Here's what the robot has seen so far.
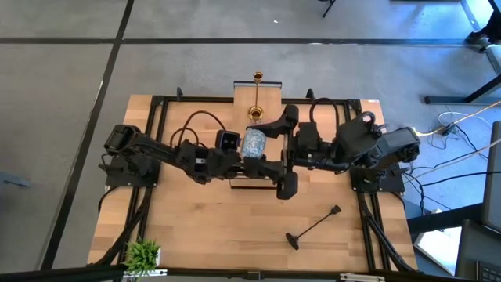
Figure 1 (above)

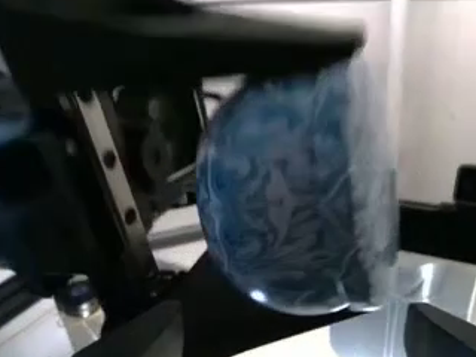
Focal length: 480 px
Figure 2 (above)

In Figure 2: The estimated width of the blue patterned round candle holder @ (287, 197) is 4.5 cm.
